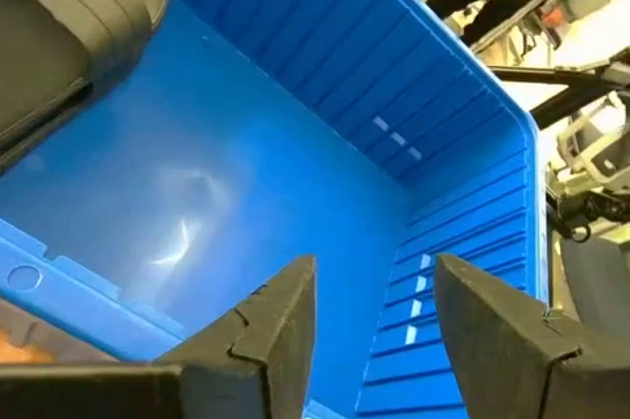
### distance from camera to the black slide at (38, 42)? No need to be exact. Spell it out.
Thirty centimetres.

### How far is the black slide at (38, 42) laterally from where the fingertips are? No need to be exact. Spell it out.
Left by twenty-two centimetres.

### which way in the cam pic up or down so the jaws face the black slide at (38, 42)
Up.

